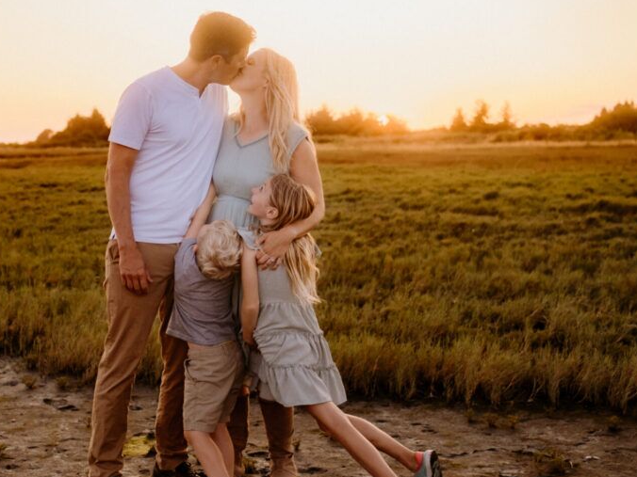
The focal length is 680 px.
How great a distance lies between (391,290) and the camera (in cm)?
1017

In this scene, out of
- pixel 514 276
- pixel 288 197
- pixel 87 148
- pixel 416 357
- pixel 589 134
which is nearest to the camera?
pixel 288 197

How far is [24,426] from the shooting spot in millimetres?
5182

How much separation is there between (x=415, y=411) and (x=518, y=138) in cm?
5008

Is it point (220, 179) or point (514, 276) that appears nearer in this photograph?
point (220, 179)

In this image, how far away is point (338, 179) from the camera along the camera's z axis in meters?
28.3

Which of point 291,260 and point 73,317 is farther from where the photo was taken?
point 73,317

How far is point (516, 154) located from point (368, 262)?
26668 mm

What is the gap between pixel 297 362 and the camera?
3.82m

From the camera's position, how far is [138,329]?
3.89 m

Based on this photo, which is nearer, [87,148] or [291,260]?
[291,260]

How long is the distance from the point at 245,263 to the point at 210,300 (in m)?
0.33

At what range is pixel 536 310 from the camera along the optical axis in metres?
8.80

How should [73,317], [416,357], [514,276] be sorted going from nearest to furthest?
[416,357]
[73,317]
[514,276]

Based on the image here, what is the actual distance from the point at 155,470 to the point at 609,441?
331cm

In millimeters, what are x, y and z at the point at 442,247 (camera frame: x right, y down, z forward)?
(2407, 177, 13492)

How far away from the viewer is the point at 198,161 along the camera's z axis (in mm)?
3938

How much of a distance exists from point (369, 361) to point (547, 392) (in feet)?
5.14

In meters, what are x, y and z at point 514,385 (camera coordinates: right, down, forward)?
(1.74, 1.30, 6.24)

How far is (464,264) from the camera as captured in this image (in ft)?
38.9

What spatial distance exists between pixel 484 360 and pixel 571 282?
4.84 metres

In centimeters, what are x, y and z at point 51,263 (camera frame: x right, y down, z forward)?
(-483, 46, 1205)

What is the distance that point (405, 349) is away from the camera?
6616mm
